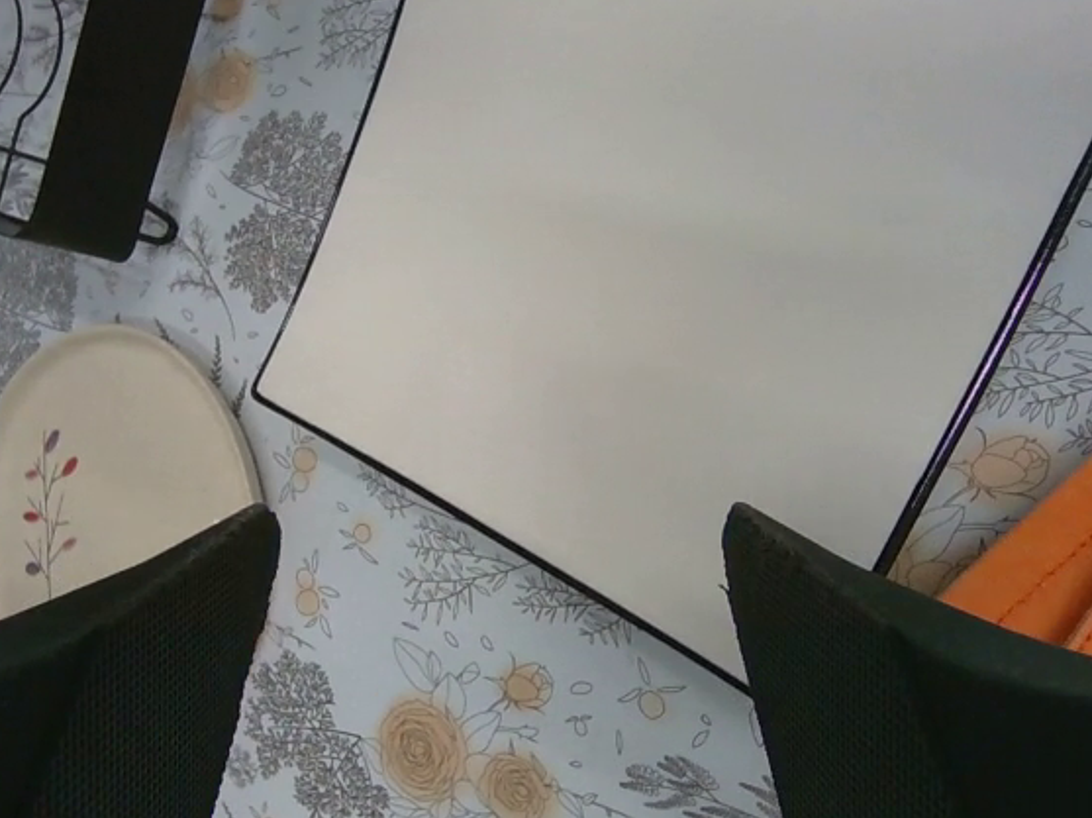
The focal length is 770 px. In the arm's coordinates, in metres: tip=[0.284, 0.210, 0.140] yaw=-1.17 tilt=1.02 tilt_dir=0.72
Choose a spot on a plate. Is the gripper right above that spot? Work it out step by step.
Plate: pixel (114, 454)
Where the gripper would land: (631, 507)
Error right in the image ~ -0.269 m
Error up in the image ~ 0.019 m
Image right, in the arm's axes = (cos(yaw), sin(yaw)) = (cos(-1.17), sin(-1.17)) = (0.390, -0.921)
Image up, in the arm's axes = (-sin(yaw), cos(yaw)) = (0.921, 0.390)
Move = error right * image right + error up * image up = -0.269 * (0.390, -0.921) + 0.019 * (0.921, 0.390) = (-0.087, 0.255) m
Goal = tip + move = (0.284, 0.210) + (-0.087, 0.255) = (0.197, 0.465) m
Distance to move = sqrt((-0.087)**2 + 0.255**2) = 0.269 m
Lined up (within 0.02 m)? 0.269 >= 0.02, so no
